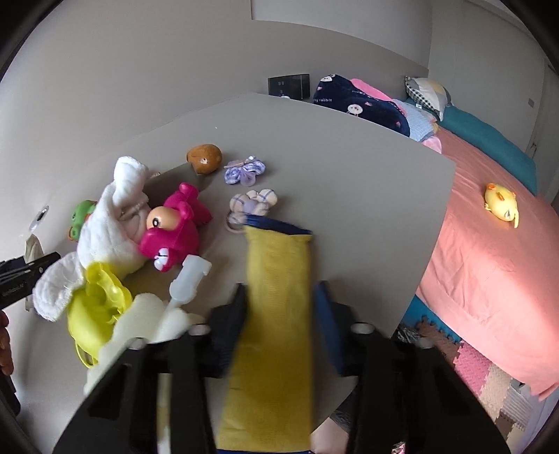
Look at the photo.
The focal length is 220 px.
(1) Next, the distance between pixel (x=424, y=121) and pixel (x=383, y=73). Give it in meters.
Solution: About 0.403 m.
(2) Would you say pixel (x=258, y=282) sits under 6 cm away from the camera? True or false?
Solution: False.
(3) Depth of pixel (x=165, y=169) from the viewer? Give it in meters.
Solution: About 0.233 m.
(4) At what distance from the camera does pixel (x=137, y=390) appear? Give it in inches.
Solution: About 1.7 in.
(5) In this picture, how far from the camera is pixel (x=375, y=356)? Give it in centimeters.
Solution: About 6.1 cm.
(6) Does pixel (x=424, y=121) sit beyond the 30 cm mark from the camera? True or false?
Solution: True.
